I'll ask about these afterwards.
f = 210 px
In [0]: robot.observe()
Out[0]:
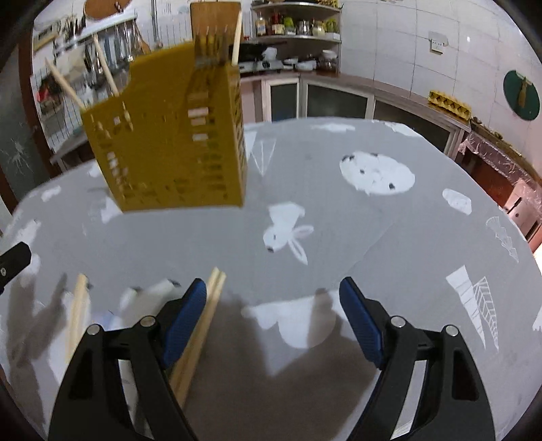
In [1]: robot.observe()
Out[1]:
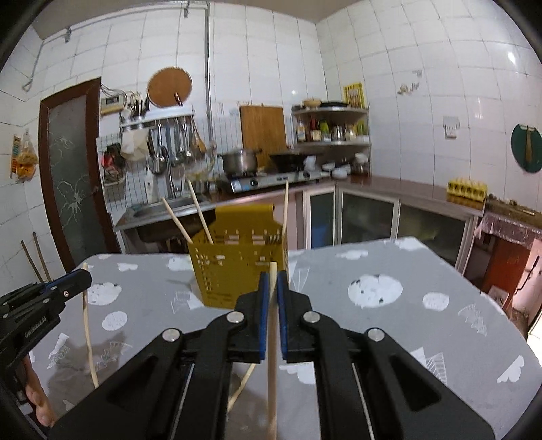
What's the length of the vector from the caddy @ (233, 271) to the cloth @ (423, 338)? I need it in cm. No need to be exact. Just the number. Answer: 32
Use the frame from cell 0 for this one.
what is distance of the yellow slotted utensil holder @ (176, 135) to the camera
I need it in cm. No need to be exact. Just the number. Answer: 15
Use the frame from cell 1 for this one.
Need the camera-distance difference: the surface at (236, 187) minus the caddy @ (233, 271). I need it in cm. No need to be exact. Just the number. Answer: 92
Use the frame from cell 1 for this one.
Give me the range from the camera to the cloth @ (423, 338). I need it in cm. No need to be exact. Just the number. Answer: 21
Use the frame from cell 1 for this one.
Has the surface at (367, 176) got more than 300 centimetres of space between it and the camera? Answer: No
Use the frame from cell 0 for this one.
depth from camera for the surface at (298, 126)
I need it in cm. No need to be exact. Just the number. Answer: 33
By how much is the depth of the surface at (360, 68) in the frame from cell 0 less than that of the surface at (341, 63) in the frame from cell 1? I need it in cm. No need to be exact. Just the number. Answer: 40
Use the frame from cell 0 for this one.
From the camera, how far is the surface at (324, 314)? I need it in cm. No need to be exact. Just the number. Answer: 12
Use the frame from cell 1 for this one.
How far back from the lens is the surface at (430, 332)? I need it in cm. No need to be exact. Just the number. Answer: 22
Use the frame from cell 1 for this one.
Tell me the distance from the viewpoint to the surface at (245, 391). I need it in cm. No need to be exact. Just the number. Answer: 19
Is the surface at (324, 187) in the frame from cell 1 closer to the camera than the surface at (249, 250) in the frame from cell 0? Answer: No
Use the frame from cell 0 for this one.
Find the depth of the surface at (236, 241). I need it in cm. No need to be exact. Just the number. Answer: 17
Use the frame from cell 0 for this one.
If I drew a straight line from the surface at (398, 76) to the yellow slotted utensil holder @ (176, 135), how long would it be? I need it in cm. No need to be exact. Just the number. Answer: 173
